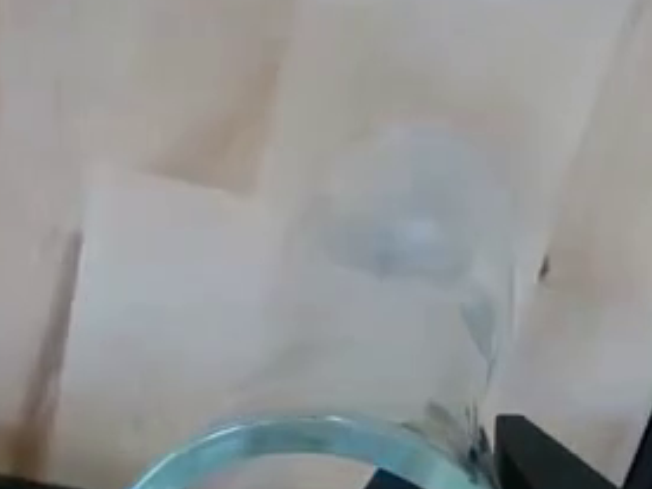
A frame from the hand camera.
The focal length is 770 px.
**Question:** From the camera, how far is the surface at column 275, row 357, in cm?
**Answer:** about 23.8 cm

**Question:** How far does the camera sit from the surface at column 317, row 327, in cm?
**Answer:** about 23.5 cm

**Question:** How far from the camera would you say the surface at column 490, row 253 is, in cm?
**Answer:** about 22.8 cm

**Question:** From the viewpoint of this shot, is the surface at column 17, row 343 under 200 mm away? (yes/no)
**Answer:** no

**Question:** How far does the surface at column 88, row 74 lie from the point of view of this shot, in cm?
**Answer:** about 22.0 cm

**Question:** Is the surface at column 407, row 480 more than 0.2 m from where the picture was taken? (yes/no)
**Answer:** no

